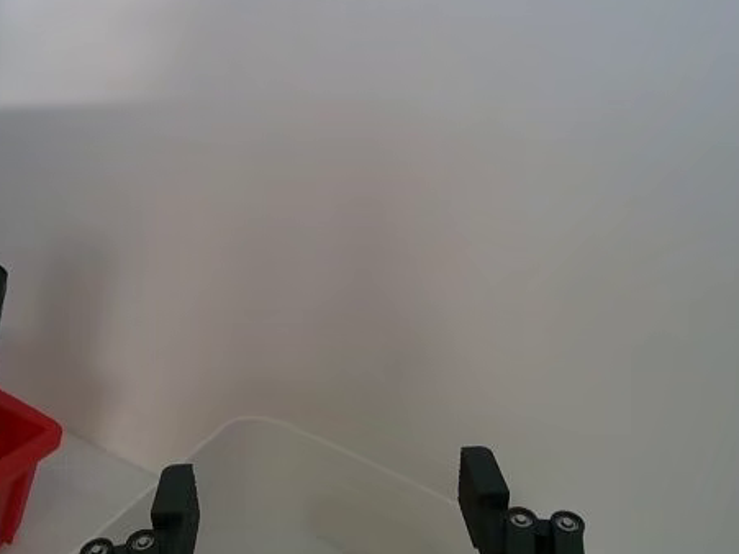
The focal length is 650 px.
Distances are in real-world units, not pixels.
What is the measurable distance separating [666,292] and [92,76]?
1.243 feet

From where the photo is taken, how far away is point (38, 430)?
348 millimetres

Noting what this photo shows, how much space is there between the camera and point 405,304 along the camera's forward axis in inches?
15.79

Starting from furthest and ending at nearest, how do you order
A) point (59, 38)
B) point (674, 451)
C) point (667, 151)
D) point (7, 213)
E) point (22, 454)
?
1. point (7, 213)
2. point (59, 38)
3. point (674, 451)
4. point (667, 151)
5. point (22, 454)

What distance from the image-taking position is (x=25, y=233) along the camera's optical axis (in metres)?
0.450

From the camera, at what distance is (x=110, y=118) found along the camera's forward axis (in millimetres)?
420

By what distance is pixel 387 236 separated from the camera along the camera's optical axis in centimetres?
39.5

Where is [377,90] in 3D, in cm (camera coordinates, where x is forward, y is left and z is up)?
(37.9, -0.4, 10.9)

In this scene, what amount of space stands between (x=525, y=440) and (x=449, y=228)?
0.137m

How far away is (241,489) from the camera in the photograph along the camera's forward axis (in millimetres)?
360

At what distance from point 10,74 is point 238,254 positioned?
0.684 feet

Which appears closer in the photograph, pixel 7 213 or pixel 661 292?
pixel 661 292

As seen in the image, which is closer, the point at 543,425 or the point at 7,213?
the point at 543,425

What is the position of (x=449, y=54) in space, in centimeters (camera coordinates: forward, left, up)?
(36.6, -4.5, 12.5)

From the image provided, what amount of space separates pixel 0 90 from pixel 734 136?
458 mm

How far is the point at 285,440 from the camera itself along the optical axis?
36.1cm

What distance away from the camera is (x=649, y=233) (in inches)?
14.21

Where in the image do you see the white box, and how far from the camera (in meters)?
(269,446), 0.360 meters
